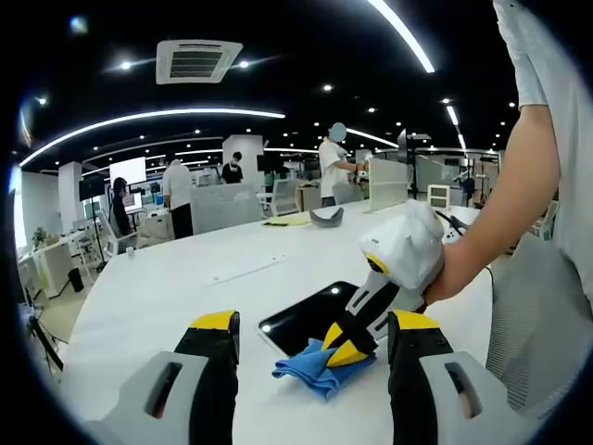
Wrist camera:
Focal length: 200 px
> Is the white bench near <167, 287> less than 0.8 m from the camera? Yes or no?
Yes.
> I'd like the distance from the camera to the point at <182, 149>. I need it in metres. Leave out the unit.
5.08
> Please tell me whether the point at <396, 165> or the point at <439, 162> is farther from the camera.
point at <439, 162>
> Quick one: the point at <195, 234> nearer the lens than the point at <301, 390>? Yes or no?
No.
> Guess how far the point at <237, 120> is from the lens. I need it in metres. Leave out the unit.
4.77
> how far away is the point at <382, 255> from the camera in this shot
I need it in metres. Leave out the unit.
0.16
